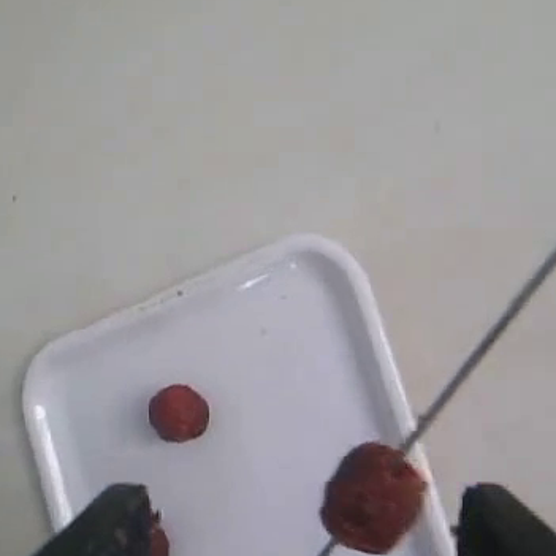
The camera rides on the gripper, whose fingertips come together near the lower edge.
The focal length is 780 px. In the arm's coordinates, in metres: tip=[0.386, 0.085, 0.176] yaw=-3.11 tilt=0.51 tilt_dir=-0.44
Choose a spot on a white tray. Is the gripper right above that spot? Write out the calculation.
White tray: at (274, 335)
Spot straight below the gripper: (529, 360)
Error right in the picture ≈ -0.107 m
Error up in the picture ≈ 0.001 m
Picture right, in the arm's axes = (cos(yaw), sin(yaw)) = (cos(-3.11), sin(-3.11)) = (-1.000, -0.032)
Picture up, in the arm's axes = (-sin(yaw), cos(yaw)) = (0.032, -1.000)
Move = error right · picture right + error up · picture up = -0.107 · (-1.000, -0.032) + 0.001 · (0.032, -1.000) = (0.107, 0.002) m
Target = tip + move = (0.386, 0.085) + (0.107, 0.002) = (0.493, 0.087) m
Distance to move = √(0.107² + 0.002²) = 0.107 m
Lined up (within 0.02 m)? 0.107 ≥ 0.02, so no
